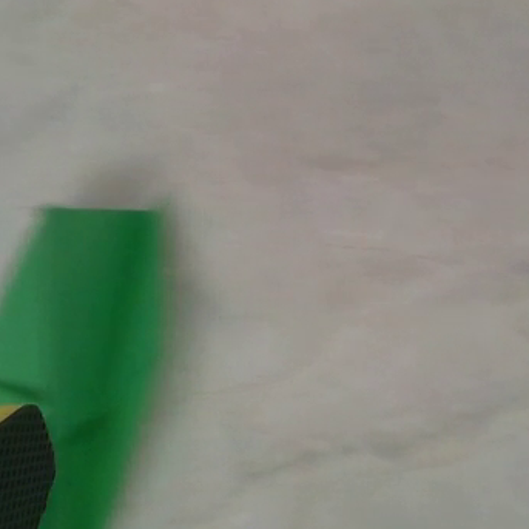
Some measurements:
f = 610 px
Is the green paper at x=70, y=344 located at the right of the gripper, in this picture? no
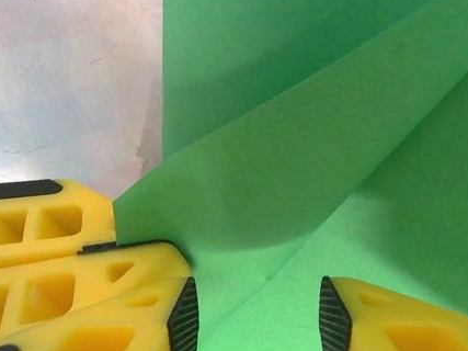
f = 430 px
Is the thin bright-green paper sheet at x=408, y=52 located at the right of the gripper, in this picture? yes
